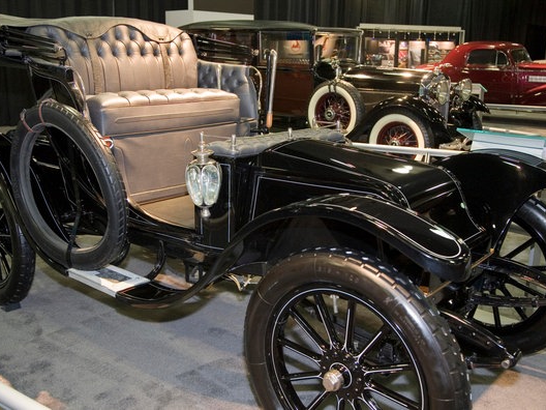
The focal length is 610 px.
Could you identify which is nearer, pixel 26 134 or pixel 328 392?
pixel 328 392

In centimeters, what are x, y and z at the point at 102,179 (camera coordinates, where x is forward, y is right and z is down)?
(242, -68, -10)

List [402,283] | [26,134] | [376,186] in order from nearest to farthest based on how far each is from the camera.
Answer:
1. [402,283]
2. [376,186]
3. [26,134]

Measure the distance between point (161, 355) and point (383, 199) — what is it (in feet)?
4.44

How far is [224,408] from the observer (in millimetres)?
2416

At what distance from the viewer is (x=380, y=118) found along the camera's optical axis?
20.5 ft

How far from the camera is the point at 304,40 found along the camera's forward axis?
799cm

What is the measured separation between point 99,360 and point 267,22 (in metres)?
6.67

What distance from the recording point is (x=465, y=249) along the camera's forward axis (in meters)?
1.82

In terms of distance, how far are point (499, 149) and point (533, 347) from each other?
919 mm

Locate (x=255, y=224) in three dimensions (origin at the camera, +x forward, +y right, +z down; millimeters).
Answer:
(2066, -58, 65)

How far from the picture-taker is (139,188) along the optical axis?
9.64 ft

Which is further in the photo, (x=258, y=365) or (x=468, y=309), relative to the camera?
(x=468, y=309)

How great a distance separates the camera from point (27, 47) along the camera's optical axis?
2814 millimetres

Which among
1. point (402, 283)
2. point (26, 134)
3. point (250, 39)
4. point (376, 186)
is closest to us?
point (402, 283)

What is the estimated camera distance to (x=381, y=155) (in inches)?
96.5

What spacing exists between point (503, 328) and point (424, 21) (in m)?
15.3

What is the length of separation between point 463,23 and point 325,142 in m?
16.0

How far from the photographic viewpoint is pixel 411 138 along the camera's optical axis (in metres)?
6.19

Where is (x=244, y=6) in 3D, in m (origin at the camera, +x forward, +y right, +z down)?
(11.32, -0.53, -3.68)

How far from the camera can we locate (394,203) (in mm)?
2028

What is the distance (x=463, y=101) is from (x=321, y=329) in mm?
4603

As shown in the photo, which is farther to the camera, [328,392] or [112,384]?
[112,384]
